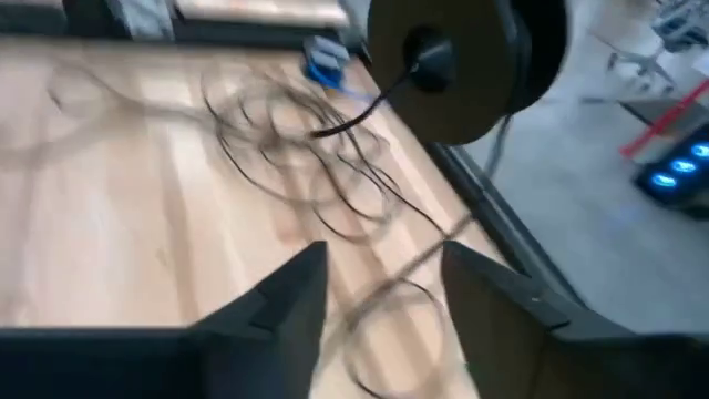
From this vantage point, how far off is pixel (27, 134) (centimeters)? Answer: ~32.6 centimeters
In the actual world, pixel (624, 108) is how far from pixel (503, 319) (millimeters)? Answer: ~3739 millimeters
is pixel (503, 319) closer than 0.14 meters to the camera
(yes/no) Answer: Yes
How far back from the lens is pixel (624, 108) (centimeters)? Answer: ~296.3 centimeters
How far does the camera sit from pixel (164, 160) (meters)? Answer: ~0.351 meters
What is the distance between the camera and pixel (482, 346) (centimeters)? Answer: ~8.1 centimeters
